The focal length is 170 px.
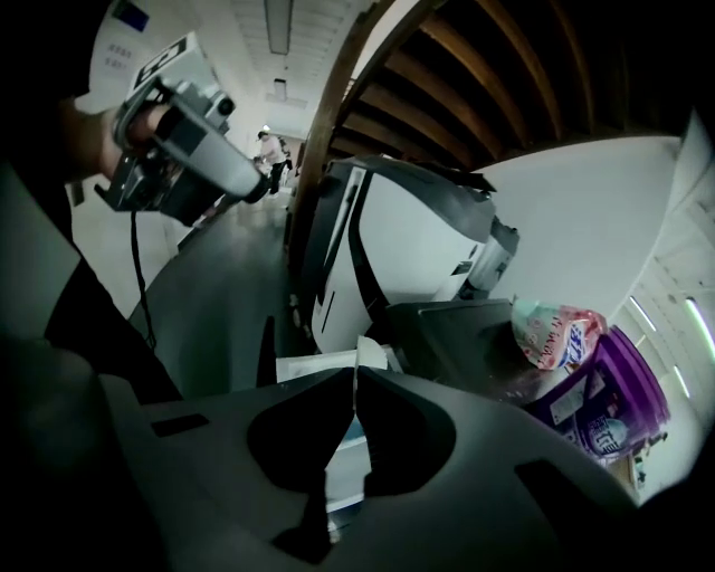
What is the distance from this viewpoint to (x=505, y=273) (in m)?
1.00

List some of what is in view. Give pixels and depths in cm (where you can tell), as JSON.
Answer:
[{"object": "tub", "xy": [609, 404]}, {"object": "bag", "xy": [553, 331]}, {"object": "drawer", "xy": [316, 363], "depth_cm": 18.9}]

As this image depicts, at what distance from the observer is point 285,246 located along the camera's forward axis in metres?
1.86

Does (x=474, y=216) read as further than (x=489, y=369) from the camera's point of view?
Yes

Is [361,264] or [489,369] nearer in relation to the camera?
[489,369]

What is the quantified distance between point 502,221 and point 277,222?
2810 millimetres

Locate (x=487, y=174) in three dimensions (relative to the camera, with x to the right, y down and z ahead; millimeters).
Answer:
(1172, -974, 1101)

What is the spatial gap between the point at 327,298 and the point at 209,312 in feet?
3.19

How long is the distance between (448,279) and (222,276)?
65.11 inches

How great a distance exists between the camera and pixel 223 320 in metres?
0.97

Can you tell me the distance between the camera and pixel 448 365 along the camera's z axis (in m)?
0.18

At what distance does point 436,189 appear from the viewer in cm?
35.1

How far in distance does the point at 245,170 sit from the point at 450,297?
714mm

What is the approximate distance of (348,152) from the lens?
1.26 metres

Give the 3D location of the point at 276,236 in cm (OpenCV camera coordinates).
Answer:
(-104.5, -64.2, 206.8)

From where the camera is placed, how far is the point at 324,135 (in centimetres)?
98.1

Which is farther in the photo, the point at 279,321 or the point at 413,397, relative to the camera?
the point at 279,321

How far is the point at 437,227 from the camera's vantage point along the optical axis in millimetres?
369
